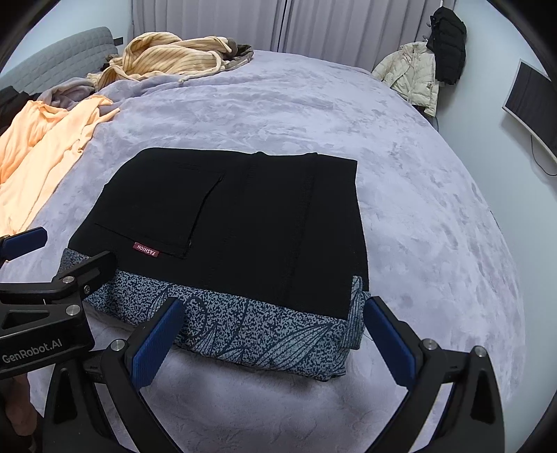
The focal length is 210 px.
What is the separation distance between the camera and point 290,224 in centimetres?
15.7

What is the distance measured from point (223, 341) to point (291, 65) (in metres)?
1.06

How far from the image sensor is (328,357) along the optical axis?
105mm

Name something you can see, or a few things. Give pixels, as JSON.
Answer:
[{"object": "dark wall-mounted screen", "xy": [533, 105]}]

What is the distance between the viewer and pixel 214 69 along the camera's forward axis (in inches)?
23.85

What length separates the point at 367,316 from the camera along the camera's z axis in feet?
0.33

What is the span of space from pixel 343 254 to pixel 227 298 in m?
0.08

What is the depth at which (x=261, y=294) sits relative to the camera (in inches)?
5.01

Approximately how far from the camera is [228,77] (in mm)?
526

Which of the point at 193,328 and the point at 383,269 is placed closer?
the point at 193,328

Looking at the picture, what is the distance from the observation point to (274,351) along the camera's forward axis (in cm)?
10.8

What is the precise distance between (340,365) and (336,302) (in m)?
0.04

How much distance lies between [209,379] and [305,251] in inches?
4.88

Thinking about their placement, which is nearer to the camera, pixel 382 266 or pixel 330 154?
pixel 382 266

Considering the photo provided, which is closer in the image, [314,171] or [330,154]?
[314,171]

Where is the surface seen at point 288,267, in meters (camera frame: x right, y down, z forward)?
(0.009, 0.020, 0.138)

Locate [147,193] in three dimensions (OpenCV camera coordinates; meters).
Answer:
(-0.115, -0.040, 0.170)

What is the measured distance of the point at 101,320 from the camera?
0.14 meters
